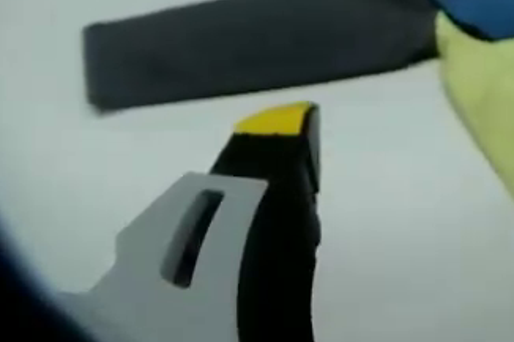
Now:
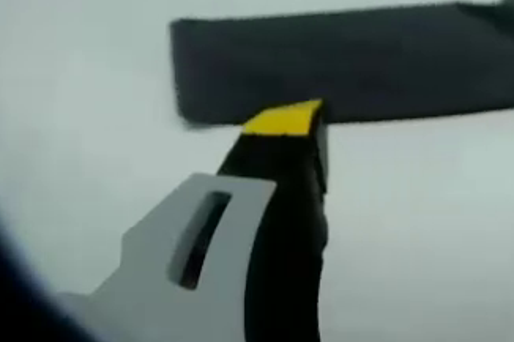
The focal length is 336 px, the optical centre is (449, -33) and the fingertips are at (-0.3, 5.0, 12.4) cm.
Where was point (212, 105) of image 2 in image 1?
[118, 92]
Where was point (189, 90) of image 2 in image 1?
[99, 82]
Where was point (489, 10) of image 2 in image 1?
out of view
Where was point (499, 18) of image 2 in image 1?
out of view
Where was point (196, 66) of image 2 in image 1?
[103, 61]
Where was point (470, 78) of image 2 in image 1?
[345, 45]
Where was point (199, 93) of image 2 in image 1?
[107, 84]
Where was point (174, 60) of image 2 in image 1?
[85, 59]
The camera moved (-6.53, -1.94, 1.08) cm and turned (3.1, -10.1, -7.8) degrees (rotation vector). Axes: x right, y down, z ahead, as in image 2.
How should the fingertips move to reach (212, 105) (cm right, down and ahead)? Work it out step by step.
In image 1: (118, 92)
Lens distortion: noticeable, but triangulation still works here
Corrected for the turn = (118, 92) rotated by (-3.1, 10.1, 7.8) degrees = (202, 57)
Disparity in y = 57 - 105 = -48 px
Pixels from centre = 57 - (-33) = 90 px
Depth = (focal length * move down - pixels from centre * move ahead) / disparity = (336 * (-1.94) - 90 * 1.08) / (-48) = (-651.84 - 97.2) / (-48) = -749.04 / (-48) = 15.6 cm
Right of the camera ~ -14.6 cm
Down from the camera ~ 8.5 cm
Offset = (right, down, depth) - fingertips = (-14.6, 8.5, 15.6) - (-0.3, 5.0, 12.4) = (-14.3, 3.5, 3.2) cm
Between the fingers? no
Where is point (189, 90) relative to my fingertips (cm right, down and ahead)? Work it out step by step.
In image 1: (99, 82)
Lens distortion: too large to triangulate
Depth by eye ~ 15.0 cm
Right of the camera ~ -15.9 cm
Down from the camera ~ 7.6 cm
Offset = (right, down, depth) - fingertips = (-15.9, 7.6, 15.0) - (-0.3, 5.0, 12.4) = (-15.6, 2.6, 2.6) cm
Between the fingers? no
